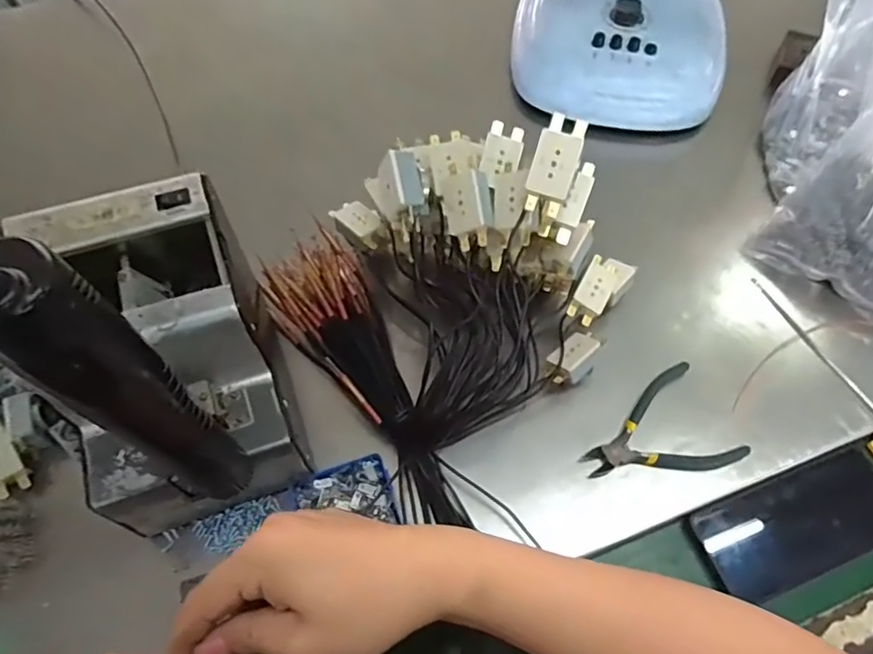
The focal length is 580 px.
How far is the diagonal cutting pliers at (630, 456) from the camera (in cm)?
45.4
